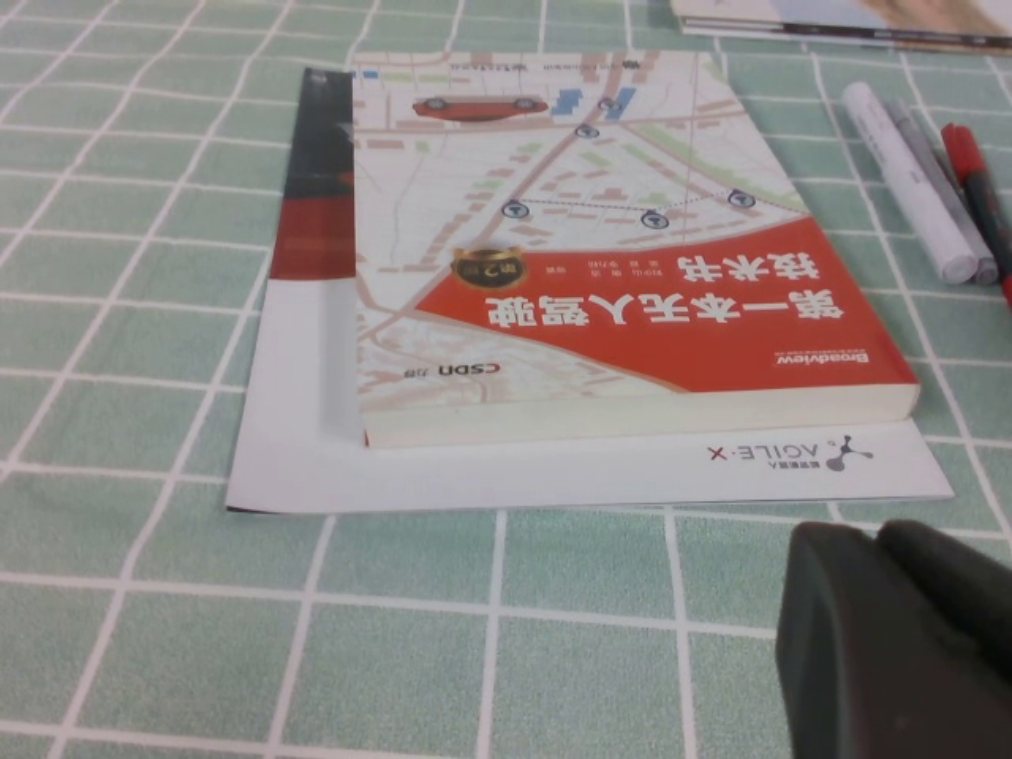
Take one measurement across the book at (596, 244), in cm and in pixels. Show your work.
Physical size ≈ 18.4 cm
Edge pixels: (357, 251), (825, 239)
Size in the image = √((825 − 357)² + (251 − 239)²) = 468 px
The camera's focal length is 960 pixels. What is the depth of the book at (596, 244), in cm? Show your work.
Distance = focal length × physical size ÷ size in the image = 960 × 18.4 ÷ 468 = 37.7 cm
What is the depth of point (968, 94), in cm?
49.9
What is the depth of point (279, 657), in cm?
25.7
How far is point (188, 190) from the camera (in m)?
0.435
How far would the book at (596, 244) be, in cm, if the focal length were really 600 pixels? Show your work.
Distance = focal length × physical size ÷ size in the image = 600 × 18.4 ÷ 468 = 23.6 cm
